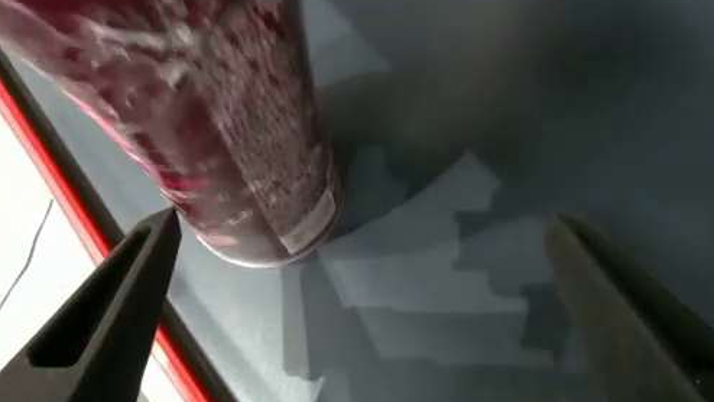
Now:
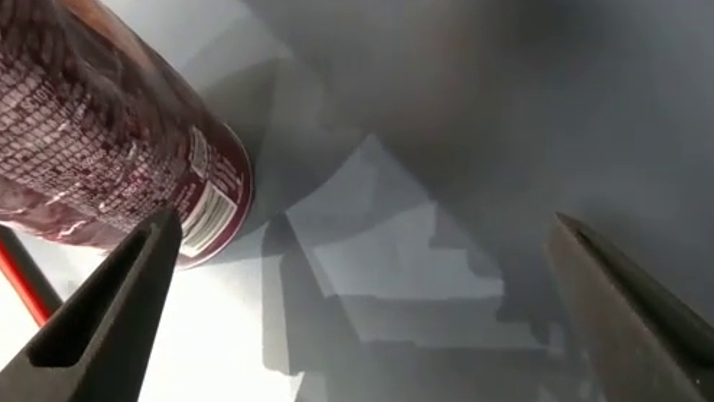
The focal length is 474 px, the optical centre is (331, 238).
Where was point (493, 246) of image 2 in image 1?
[516, 264]
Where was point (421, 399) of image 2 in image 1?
out of view
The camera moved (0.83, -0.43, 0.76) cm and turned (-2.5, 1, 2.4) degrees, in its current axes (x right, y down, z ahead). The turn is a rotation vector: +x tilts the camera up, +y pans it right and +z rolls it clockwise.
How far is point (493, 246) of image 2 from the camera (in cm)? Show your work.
In image 1: (516, 264)
Lens distortion: small
Corrected for the turn = (516, 264) rotated by (2.5, -1, -2.4) degrees = (507, 236)
Parallax in x = 507 − 493 = 14 px
Pixels from centre = 507 − 331 = 176 px
Depth = (focal length × move right − pixels from centre × move ahead) ÷ parallax = (474 × 0.83 − 176 × 0.76) ÷ 14 = (393.42 − 133.76) ÷ 14 = 259.66 ÷ 14 = 18.5 cm
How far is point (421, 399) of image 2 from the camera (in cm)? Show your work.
In image 1: out of view, so can't triangulate
Estimated depth ≈ 18.2 cm
